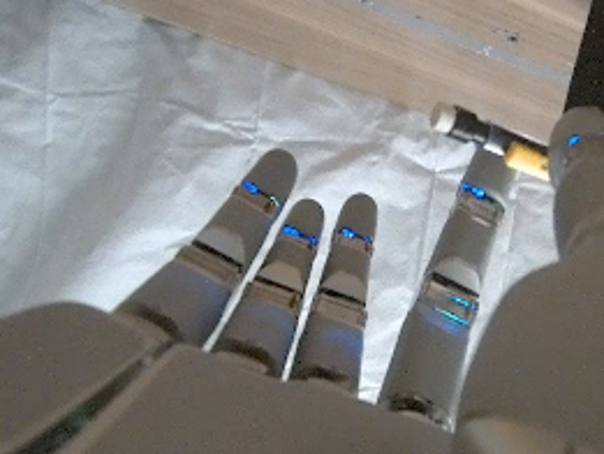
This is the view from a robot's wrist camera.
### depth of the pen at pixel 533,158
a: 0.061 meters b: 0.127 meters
b

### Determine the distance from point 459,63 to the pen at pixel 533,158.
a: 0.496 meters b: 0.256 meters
b

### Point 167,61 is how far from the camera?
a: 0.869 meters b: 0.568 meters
b

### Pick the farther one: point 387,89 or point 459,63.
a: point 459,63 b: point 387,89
b

